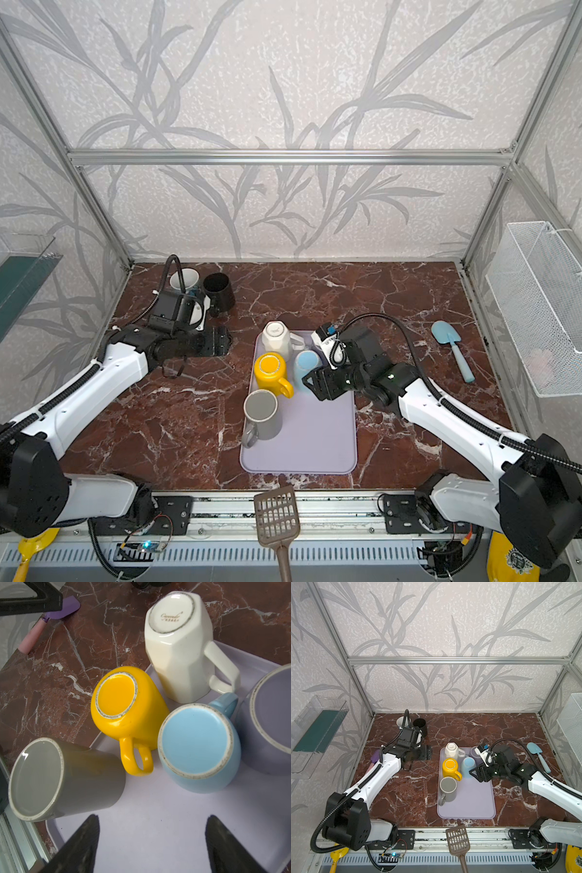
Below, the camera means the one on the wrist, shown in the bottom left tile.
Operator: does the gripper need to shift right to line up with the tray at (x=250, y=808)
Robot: Yes.
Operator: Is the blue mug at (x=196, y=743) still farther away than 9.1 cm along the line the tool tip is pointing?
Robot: No.
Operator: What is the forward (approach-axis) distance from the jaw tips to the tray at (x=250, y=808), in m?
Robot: 0.065 m from the fingertips.
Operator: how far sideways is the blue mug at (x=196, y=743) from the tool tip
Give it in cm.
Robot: My estimate is 3.8 cm to the right.
